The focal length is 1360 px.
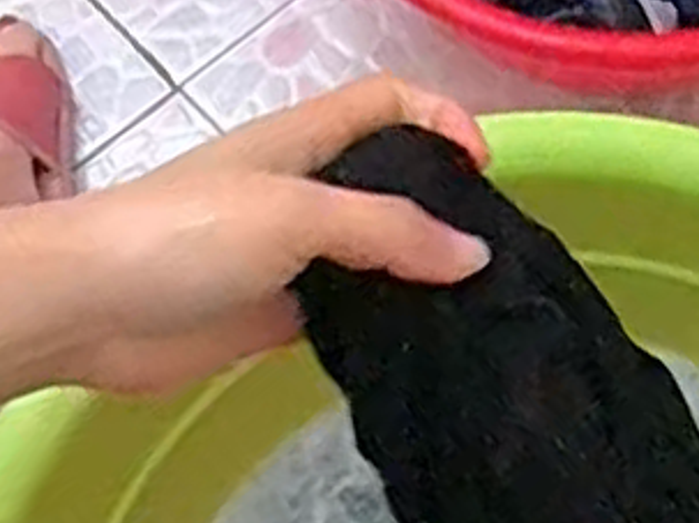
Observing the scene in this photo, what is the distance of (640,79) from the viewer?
0.691 meters

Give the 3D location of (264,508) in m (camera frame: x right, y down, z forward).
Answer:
(-0.040, 0.119, 0.680)

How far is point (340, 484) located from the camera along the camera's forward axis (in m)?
0.679

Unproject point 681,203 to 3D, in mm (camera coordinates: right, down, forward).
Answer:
(148, -25, 597)

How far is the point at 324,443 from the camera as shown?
0.683 meters

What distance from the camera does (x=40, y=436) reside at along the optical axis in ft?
1.863

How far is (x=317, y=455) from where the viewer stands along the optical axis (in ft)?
2.239

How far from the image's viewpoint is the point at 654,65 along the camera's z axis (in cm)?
67.8

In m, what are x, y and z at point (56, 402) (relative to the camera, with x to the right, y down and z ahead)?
(-0.116, 0.056, 0.568)

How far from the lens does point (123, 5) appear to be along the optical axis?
877 millimetres

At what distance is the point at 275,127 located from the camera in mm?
402

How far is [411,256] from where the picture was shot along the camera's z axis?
38.7 centimetres
